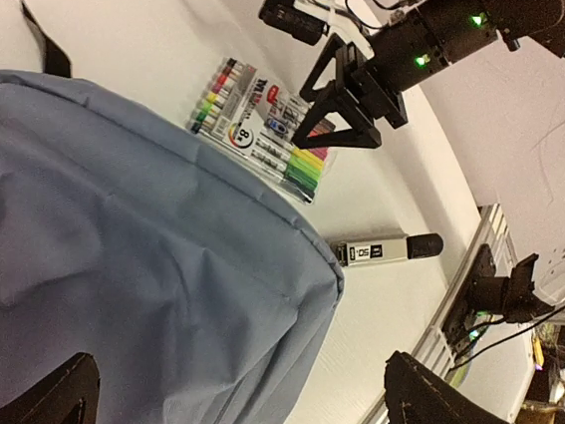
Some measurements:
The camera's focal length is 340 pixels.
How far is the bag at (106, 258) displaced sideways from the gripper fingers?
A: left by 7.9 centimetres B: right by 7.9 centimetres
A
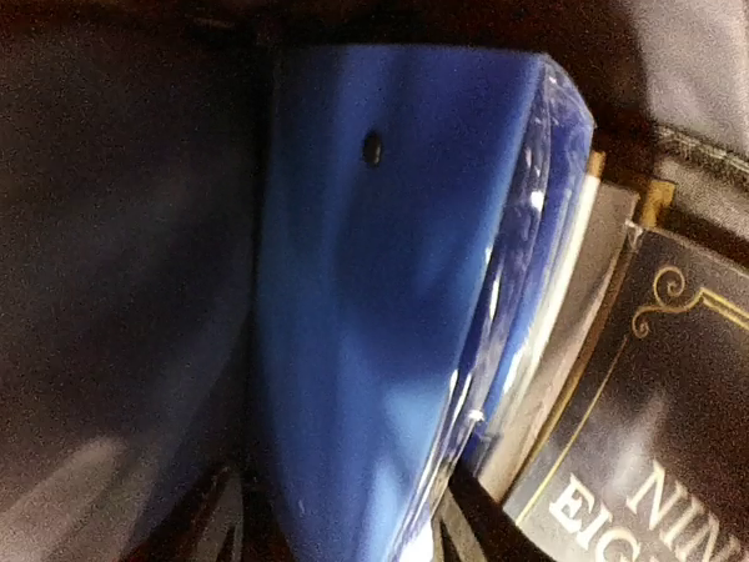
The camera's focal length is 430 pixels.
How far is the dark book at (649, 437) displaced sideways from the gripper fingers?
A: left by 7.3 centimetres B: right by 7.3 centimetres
B
